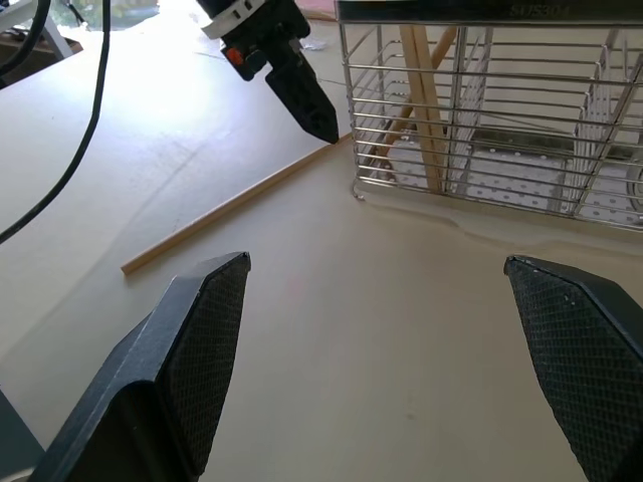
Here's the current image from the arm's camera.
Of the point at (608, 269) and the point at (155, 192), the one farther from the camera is the point at (155, 192).
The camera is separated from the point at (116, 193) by 0.36 m.
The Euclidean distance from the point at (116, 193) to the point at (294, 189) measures 0.17 m.
